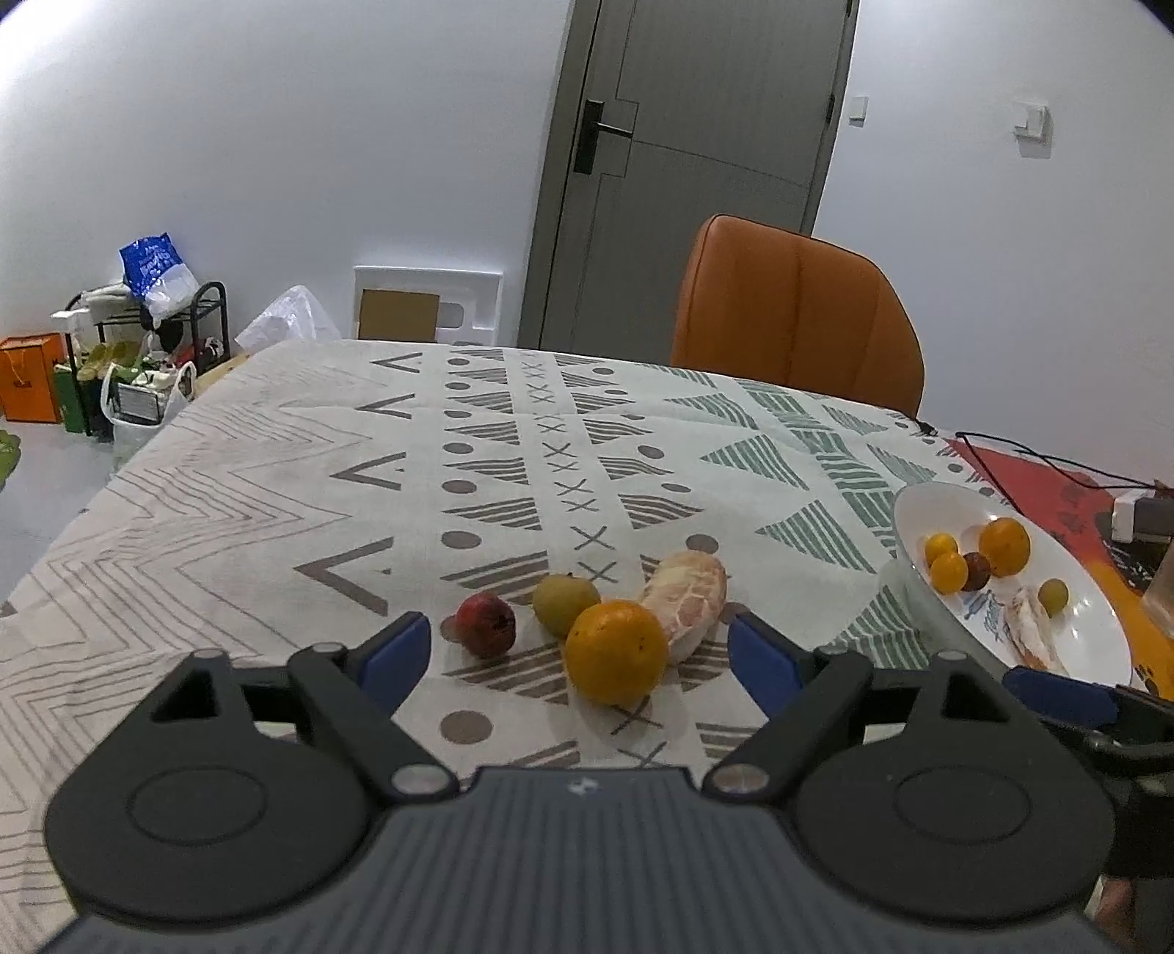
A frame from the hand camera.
nearer to lens (the peeled pomelo segment at <688, 602> / the red mat at <1043, 485>) ... peeled pomelo segment
the green fruit at <563, 604> depth (from camera) (centimetres) ... 21
farther object (the dark red fruit at <486, 624> | the orange chair at <797, 316>) ... orange chair
